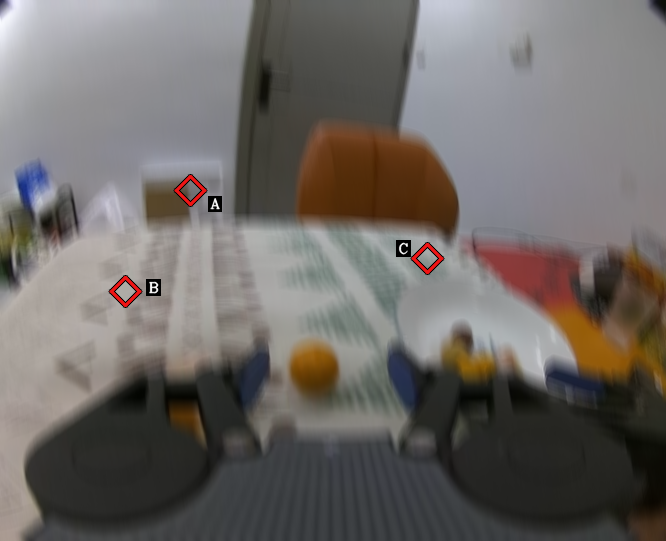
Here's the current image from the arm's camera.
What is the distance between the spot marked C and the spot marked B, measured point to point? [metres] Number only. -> 0.418
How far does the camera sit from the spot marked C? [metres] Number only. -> 0.462
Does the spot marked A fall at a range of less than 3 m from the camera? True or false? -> true
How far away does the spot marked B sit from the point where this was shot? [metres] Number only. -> 0.293
